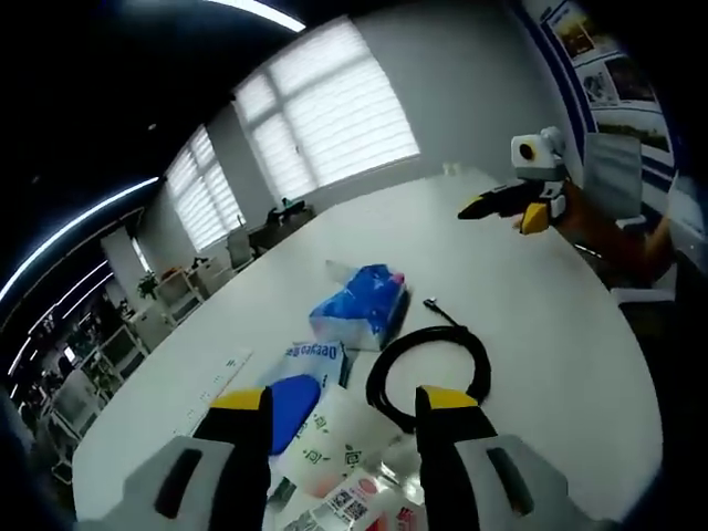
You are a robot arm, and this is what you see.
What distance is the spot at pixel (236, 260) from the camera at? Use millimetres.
Approx. 2498 mm
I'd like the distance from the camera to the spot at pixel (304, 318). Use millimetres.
Approx. 427 mm
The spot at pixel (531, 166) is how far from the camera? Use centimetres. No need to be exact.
Approx. 22 cm
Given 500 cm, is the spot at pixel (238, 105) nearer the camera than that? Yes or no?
Yes
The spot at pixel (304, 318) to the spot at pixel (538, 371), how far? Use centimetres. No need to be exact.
Approx. 38 cm
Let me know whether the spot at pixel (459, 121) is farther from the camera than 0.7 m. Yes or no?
Yes
